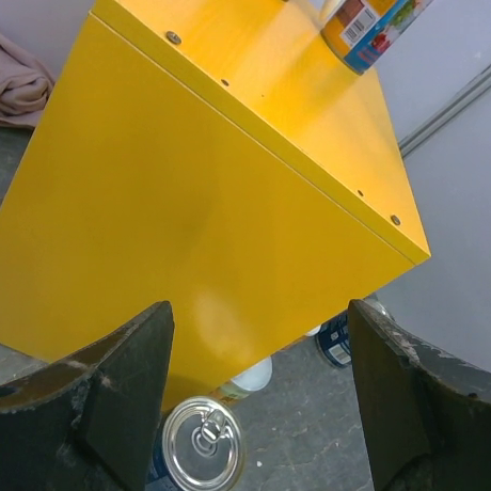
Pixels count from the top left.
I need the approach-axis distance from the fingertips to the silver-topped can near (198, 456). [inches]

Around 0.5 inches to go.

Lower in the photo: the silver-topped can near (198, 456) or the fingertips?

The silver-topped can near (198, 456) is lower in the photo.

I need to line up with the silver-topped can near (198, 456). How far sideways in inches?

2.1 inches left or so.

